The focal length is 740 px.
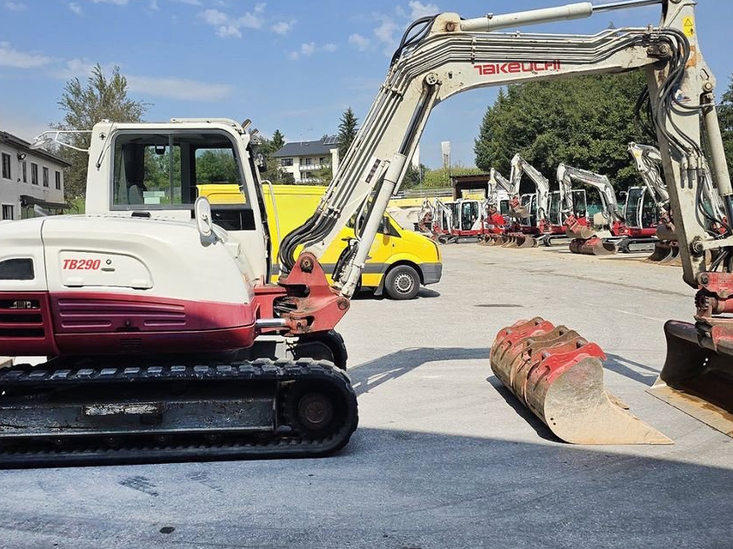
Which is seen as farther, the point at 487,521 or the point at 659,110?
the point at 659,110

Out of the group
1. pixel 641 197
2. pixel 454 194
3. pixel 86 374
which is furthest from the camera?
pixel 454 194

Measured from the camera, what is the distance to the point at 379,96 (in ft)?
22.9

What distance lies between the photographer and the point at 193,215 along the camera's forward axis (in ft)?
21.7

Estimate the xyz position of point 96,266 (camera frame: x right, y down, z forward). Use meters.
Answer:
(-1.91, -0.06, 5.19)

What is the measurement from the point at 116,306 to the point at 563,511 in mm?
3268

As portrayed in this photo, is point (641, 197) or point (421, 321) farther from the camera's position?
point (641, 197)

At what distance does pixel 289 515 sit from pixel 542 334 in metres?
3.61

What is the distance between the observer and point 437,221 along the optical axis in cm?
4953

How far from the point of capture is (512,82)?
22.0ft

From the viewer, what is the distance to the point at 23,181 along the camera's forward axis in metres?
47.7

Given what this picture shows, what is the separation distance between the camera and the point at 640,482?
505 cm

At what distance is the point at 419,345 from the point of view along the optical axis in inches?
411

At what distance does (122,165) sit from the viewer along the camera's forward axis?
6638 millimetres

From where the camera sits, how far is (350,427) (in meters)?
5.55

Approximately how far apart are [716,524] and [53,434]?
4378mm

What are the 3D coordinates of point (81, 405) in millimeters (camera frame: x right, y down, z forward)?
(-2056, 943, 5328)

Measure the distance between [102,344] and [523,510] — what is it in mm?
3095

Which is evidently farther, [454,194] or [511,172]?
[454,194]

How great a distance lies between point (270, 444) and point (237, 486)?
66cm

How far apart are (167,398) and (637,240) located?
29.3 meters

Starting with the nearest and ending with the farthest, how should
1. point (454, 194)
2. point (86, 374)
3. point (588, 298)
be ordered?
point (86, 374)
point (588, 298)
point (454, 194)

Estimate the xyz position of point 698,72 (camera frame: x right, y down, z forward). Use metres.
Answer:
(3.07, -1.87, 6.93)
